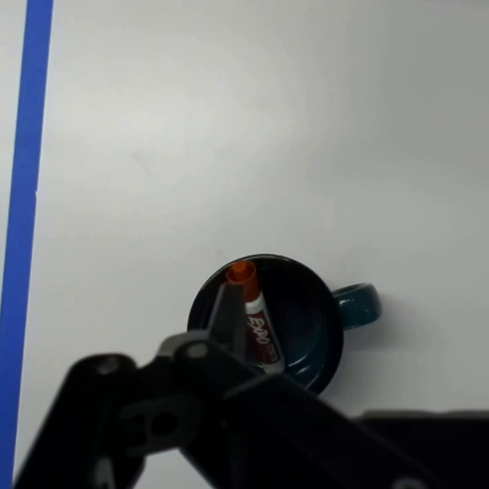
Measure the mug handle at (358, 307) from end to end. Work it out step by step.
True span: about 2.9 cm
Endpoints: (352, 284), (364, 325)
Span in pixels = sqrt((364 - 352)^2 + (325 - 284)^2) = 43 px
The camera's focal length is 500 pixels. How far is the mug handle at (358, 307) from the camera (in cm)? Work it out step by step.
Depth = focal length * true span / span in pixels = 500 * 2.9 / 43 = 33.7 cm
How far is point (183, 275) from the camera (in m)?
0.42
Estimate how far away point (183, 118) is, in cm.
42.4
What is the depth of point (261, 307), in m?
0.33
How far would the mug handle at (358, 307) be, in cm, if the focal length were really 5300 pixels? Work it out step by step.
Depth = focal length * true span / span in pixels = 5300 * 2.9 / 43 = 357.4 cm
